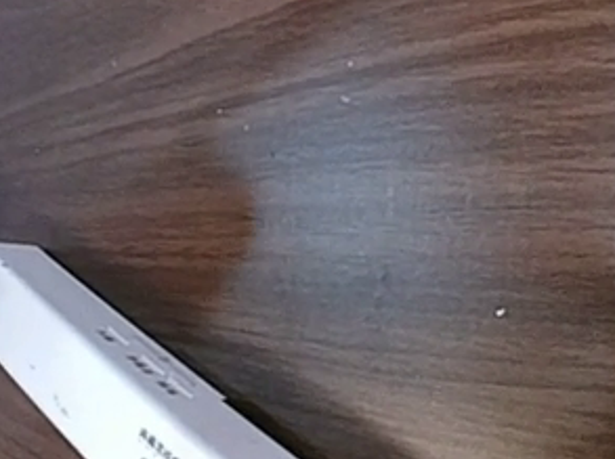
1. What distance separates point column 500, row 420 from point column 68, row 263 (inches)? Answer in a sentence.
The 3D distance between point column 500, row 420 and point column 68, row 263 comes to 5.8 inches.
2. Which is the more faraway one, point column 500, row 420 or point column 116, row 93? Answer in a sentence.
Of the pair point column 500, row 420 and point column 116, row 93, the one farther out is point column 116, row 93.
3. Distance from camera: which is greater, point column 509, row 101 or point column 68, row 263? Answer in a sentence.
Of the two, point column 509, row 101 and point column 68, row 263, the farther is point column 68, row 263.
